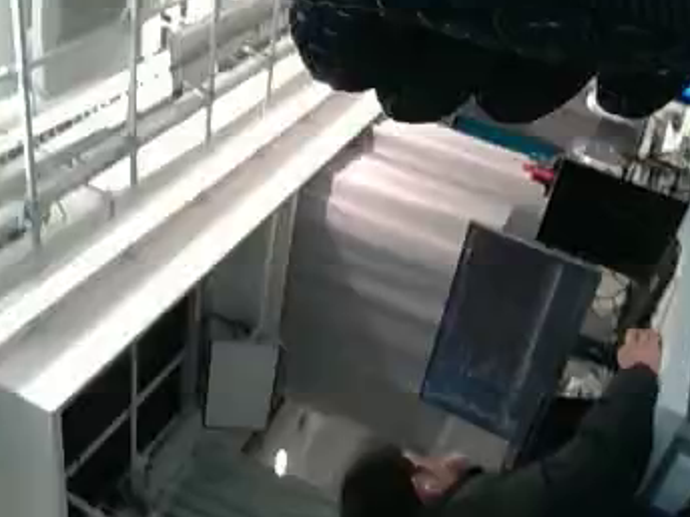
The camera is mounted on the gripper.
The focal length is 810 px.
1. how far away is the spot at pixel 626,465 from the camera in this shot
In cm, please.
122
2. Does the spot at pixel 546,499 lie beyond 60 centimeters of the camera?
Yes
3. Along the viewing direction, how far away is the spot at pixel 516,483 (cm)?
126
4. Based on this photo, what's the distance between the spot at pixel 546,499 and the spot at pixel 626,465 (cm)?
13
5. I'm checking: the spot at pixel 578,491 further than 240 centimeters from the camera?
No
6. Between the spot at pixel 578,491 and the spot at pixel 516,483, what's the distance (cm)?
10
